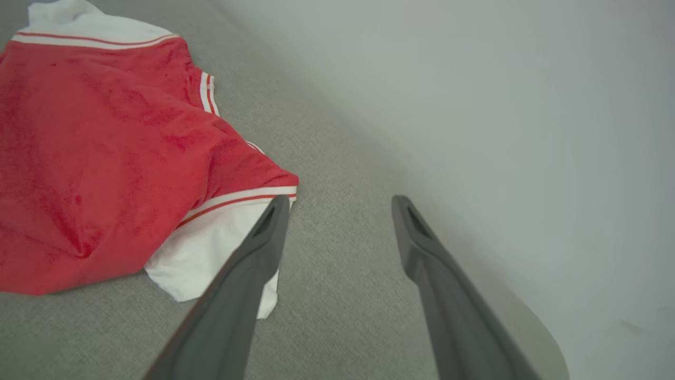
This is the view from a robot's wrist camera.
Depth comparison between the spot at column 213, row 249 and the spot at column 439, row 179: which is farther?

The spot at column 439, row 179.

Distance between the spot at column 439, row 179 and the spot at column 213, row 249 please

43.2 cm or so.

For the spot at column 170, row 193 and the spot at column 418, row 323, which is farther from the camera?

Farther: the spot at column 418, row 323

The spot at column 270, row 170 or the spot at column 333, row 39: which one is nearer the camera?

Closer: the spot at column 270, row 170

